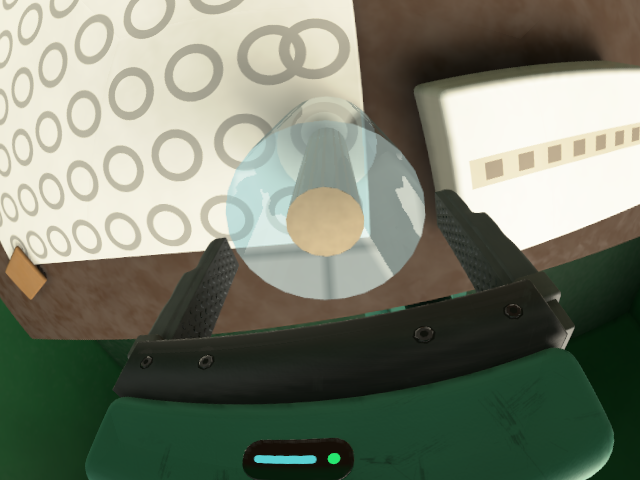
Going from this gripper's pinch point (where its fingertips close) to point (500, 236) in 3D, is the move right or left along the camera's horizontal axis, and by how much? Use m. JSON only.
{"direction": "right", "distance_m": 0.061}

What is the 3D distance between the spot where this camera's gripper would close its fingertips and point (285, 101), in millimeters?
183

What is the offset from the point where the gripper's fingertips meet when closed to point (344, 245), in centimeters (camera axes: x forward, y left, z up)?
(0.4, -0.8, -0.8)

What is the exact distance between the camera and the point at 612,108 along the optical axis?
0.17 m

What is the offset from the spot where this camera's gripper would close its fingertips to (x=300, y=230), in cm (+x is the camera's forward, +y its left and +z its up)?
(0.0, 1.5, 0.0)

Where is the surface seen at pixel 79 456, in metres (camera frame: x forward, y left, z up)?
(1.159, 1.645, -1.481)

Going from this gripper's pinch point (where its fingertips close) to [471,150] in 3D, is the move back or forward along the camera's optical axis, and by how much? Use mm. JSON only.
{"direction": "forward", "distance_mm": 63}

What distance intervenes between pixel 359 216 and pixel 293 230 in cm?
3.5

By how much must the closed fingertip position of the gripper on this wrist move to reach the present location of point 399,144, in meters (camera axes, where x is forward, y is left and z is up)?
(0.147, -0.080, 0.097)

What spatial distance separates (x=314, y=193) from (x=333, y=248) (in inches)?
1.30

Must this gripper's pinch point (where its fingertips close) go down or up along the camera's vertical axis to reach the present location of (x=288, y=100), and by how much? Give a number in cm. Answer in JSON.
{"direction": "up", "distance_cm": 13.3}

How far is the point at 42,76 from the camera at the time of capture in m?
0.23

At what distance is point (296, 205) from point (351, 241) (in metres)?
0.04

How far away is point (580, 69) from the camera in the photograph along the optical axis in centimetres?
16.7

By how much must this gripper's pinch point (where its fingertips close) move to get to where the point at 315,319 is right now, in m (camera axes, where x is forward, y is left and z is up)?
(0.285, 0.012, -0.125)

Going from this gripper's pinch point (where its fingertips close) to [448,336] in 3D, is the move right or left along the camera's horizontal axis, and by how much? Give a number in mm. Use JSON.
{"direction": "right", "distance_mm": 21}

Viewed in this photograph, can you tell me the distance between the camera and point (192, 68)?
9.89 inches

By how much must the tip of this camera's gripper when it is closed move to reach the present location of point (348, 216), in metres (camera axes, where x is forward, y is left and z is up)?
(-0.005, -0.009, 0.007)

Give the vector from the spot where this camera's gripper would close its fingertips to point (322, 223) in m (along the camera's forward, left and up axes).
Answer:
(-0.002, 0.004, 0.004)

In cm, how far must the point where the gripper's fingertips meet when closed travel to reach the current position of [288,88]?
18.6
